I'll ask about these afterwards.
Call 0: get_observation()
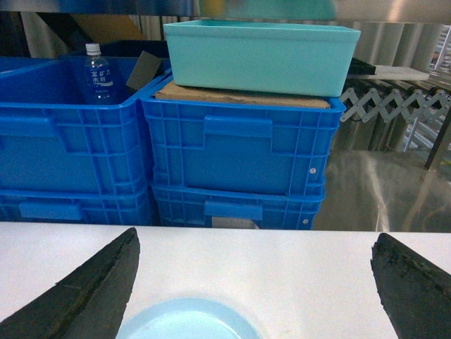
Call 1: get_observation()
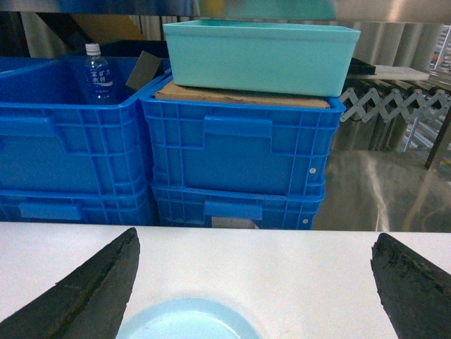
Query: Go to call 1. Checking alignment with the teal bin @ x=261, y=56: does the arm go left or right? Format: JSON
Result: {"estimate": "right"}
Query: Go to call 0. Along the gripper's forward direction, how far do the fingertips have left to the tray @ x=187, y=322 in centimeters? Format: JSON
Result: {"estimate_cm": 13.0}
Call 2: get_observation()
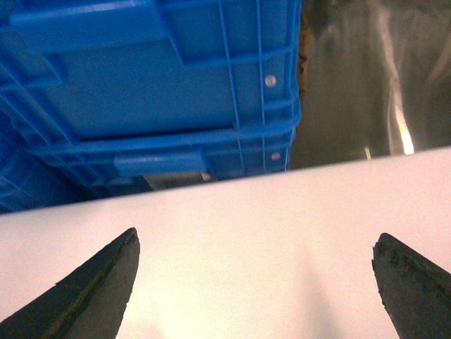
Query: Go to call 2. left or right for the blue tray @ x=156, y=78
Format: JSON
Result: {"estimate": "left"}
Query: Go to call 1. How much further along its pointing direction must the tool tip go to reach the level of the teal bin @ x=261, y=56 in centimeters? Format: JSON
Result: {"estimate_cm": 41.9}
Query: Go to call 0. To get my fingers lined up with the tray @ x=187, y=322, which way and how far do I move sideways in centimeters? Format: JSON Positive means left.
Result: {"left_cm": 6.3}
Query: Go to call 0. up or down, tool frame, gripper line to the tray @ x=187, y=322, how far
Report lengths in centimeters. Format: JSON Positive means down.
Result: {"down_cm": 25.5}
